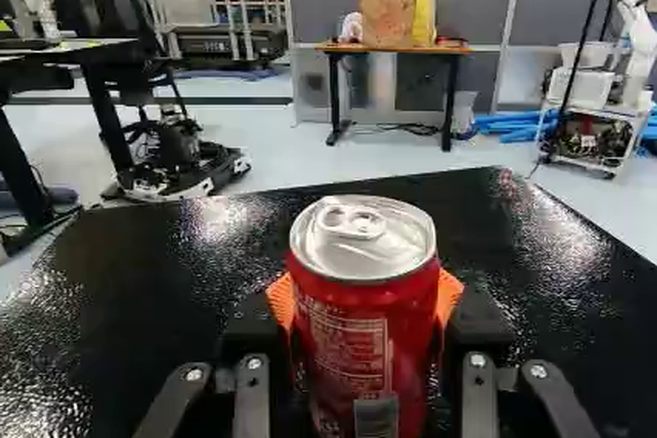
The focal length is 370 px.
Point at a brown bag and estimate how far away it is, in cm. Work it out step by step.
Location: (387, 11)
Edges: (363, 19), (412, 19)
Span in the image = 412 - 363 = 49 px
Real span: about 29.9 cm
Distance from the camera = focal length * real span / span in the image = 370 * 29.9 / 49 = 225.8 cm
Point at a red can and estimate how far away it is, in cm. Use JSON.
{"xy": [363, 266], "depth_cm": 12.1}
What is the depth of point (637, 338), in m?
0.219
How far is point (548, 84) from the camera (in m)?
2.662
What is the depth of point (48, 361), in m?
0.201
